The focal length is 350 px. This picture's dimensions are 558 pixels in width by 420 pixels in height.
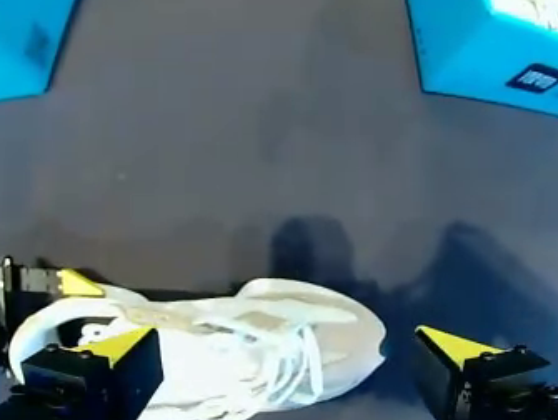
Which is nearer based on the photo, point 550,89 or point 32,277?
point 32,277

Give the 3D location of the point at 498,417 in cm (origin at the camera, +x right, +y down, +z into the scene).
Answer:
(4.8, 4.6, 5.6)

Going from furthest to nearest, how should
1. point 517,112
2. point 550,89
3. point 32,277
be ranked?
point 517,112 > point 550,89 > point 32,277

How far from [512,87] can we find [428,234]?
0.583ft

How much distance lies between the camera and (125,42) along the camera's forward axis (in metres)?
0.323

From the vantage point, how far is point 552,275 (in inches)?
12.15

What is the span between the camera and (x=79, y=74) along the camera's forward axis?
31.8cm

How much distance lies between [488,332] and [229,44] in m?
0.399

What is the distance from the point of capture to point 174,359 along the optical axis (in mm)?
203

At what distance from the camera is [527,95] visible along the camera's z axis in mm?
295

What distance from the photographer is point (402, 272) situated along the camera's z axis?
30.5cm

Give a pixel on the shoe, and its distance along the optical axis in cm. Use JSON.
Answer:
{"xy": [250, 354], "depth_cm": 20.7}

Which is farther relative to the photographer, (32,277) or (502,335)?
(502,335)

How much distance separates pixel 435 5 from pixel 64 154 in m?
0.396

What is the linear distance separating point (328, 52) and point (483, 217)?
0.754 feet

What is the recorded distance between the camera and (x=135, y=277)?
29.9 centimetres

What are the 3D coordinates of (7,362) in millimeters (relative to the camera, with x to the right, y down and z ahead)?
(-238, 134, 217)

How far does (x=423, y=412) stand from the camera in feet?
0.957
